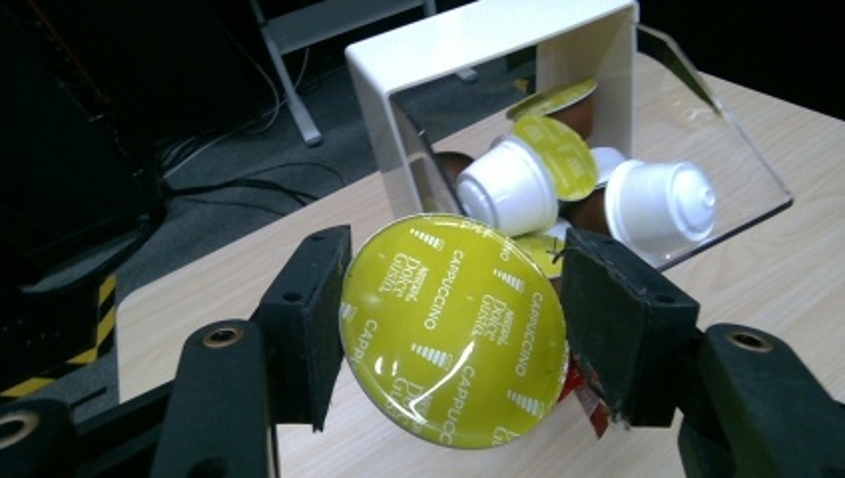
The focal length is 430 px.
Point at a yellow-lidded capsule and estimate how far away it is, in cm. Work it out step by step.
Location: (453, 333)
Edge pixels: (453, 216), (453, 447)
Size in pixels = 447 - 216 = 231 px
Real size ≈ 4.9 cm
Distance = focal length · real size / size in pixels = 430 · 4.9 / 231 = 9.1 cm
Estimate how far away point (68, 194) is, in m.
1.42
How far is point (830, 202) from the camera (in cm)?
41.8
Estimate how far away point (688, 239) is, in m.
0.19
